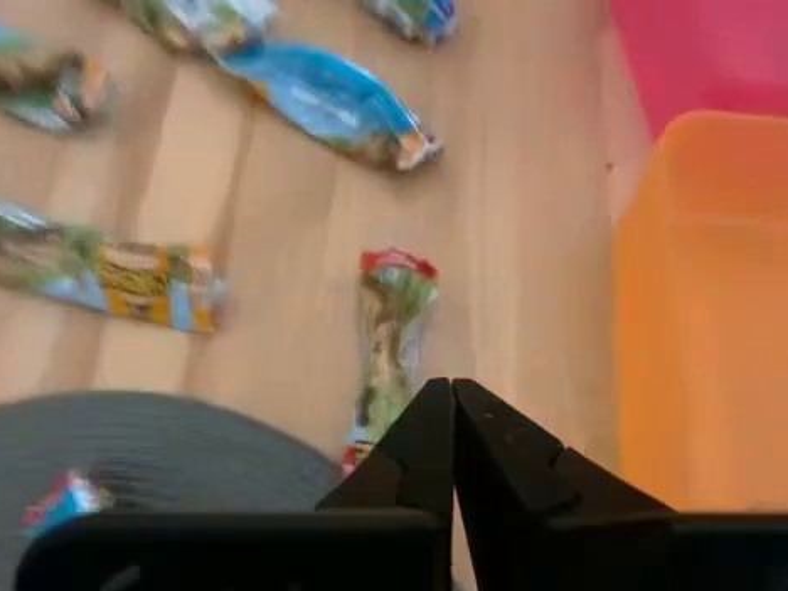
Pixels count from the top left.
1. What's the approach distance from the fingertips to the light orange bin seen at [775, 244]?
I'd say 16.5 cm.
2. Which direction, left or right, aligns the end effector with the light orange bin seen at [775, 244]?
right
